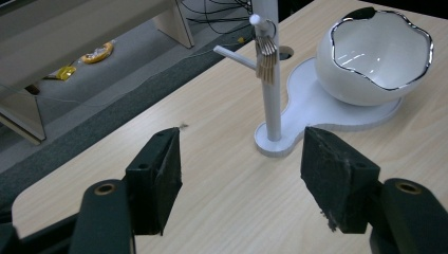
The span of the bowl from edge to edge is 12 centimetres.
